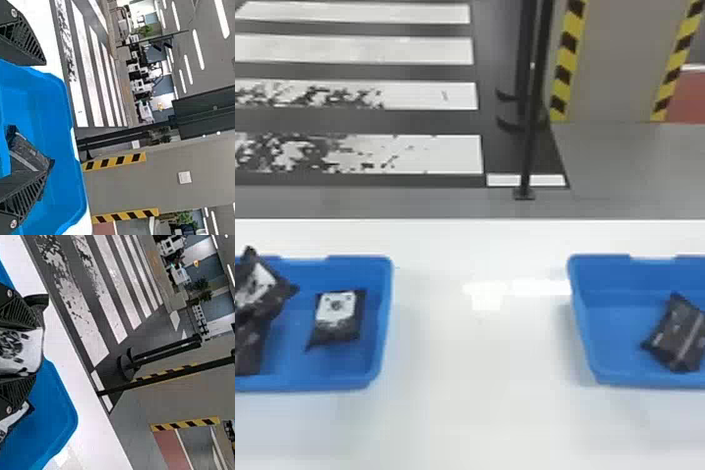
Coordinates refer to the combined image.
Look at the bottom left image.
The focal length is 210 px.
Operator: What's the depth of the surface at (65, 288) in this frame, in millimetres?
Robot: about 1974 mm
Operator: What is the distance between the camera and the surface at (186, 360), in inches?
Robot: about 98.0 in
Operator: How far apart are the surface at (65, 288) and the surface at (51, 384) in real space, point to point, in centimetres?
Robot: about 181.1 cm
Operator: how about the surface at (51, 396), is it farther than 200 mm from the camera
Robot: yes
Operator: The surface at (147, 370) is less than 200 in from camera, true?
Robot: yes
